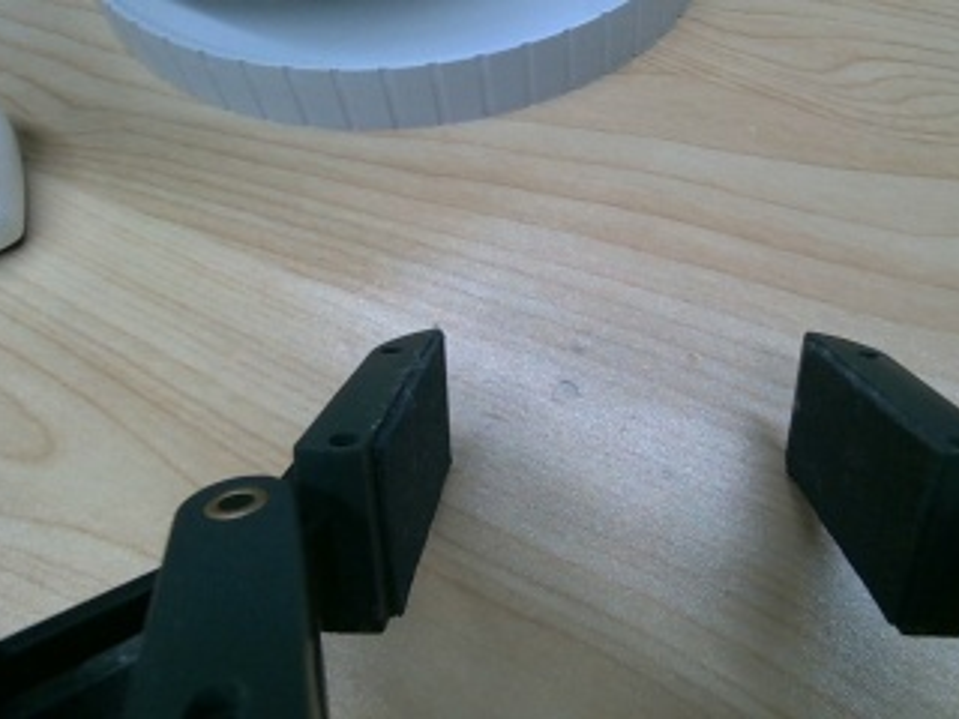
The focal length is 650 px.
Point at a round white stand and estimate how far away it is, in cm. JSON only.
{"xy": [328, 64], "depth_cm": 13.3}
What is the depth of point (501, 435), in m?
0.11
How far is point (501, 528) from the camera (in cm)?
10.1
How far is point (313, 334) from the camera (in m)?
0.12
